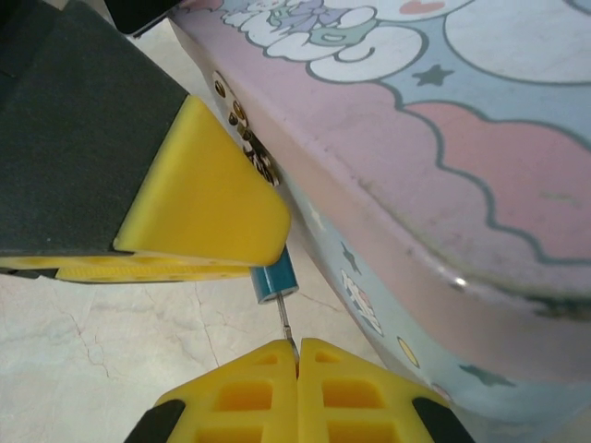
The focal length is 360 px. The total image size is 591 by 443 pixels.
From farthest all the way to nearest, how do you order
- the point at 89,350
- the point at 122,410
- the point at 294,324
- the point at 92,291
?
the point at 92,291
the point at 89,350
the point at 122,410
the point at 294,324

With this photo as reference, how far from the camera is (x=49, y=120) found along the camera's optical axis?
66 millimetres

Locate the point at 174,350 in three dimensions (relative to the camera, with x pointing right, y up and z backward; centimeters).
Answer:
(-6.5, -7.1, -20.2)

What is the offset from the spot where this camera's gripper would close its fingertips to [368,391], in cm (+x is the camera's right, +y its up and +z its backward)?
(1.4, 0.2, 2.2)

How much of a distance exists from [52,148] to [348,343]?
0.130 m

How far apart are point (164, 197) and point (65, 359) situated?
242 millimetres

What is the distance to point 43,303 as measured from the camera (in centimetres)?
29.3

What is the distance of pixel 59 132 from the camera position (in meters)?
0.066

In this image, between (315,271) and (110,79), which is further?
(315,271)

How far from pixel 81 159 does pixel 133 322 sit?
0.622 feet

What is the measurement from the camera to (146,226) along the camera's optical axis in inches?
2.62

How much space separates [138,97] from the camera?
0.071 m

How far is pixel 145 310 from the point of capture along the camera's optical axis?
0.228 metres

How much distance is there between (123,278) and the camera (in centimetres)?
10.8

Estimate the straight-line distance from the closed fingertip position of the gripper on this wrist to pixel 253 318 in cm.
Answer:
9.5

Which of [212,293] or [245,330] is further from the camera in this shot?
[212,293]

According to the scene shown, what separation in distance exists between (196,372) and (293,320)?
0.061 meters

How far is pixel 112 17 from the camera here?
12.5 cm

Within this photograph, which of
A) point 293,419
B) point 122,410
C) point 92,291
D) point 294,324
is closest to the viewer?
point 293,419

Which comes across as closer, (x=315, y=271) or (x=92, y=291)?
(x=315, y=271)

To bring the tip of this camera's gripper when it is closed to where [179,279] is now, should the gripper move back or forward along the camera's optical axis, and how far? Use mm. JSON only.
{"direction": "forward", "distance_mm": 24}

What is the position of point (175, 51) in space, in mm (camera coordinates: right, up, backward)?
(-126, 188, -395)

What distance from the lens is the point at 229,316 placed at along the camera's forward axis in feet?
0.635

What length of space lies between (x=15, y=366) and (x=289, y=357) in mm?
294

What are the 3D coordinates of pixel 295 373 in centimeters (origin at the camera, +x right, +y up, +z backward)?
(0.1, -3.1, -7.3)

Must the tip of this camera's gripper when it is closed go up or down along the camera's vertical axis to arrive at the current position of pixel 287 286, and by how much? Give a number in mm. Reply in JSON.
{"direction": "up", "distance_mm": 18}

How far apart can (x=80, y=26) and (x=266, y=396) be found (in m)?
0.083
